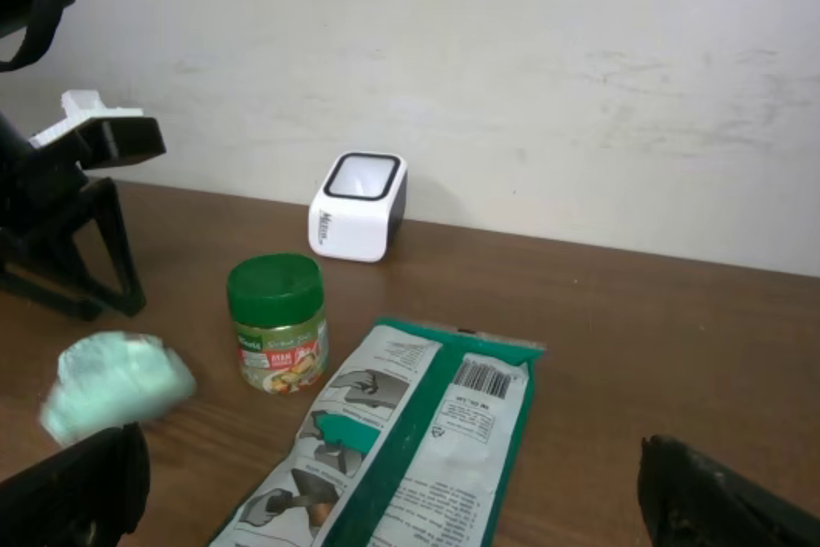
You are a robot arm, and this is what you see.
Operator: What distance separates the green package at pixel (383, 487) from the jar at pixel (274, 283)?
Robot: 14.8 centimeters.
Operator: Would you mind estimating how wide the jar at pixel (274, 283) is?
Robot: 6.1 centimeters.
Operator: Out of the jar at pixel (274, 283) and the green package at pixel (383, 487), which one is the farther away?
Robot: The jar.
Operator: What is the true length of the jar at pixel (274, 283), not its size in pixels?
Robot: 9.8 centimeters.
